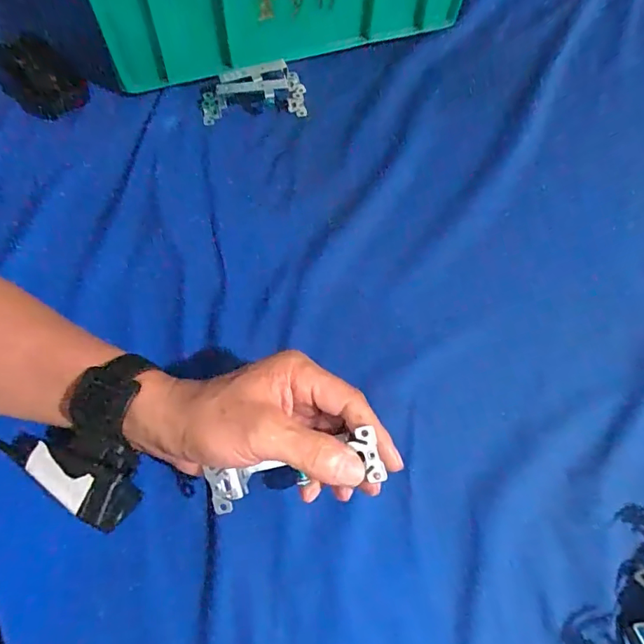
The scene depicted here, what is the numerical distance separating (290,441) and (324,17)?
463mm

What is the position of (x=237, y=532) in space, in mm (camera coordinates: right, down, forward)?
(-57, 142, 314)

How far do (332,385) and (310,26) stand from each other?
42.4 centimetres

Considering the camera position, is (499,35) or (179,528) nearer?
(179,528)

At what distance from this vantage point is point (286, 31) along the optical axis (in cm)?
48.1

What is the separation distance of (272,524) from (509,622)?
159mm

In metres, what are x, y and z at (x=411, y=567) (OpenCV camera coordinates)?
(0.059, 0.162, 0.310)

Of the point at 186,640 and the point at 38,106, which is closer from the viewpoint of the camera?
the point at 186,640

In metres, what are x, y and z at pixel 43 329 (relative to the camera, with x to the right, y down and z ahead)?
(-0.182, 0.005, 0.296)

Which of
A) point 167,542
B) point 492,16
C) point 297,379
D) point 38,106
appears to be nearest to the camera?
point 297,379

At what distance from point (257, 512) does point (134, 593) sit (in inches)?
3.55

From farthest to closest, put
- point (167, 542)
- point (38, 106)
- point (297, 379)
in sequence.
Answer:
1. point (38, 106)
2. point (167, 542)
3. point (297, 379)

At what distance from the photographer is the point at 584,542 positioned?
31.4 cm

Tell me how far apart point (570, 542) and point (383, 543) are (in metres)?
0.12

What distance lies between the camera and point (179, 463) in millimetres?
283

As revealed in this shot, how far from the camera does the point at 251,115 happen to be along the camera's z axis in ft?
1.54

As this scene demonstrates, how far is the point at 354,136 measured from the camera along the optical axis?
49.4 centimetres

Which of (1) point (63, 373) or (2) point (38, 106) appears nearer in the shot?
(1) point (63, 373)

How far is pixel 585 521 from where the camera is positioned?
32.0 cm

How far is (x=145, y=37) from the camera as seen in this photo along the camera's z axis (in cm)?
44.6

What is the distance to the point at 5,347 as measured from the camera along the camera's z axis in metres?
0.29

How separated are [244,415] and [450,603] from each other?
0.18 metres

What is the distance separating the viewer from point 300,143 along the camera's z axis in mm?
484
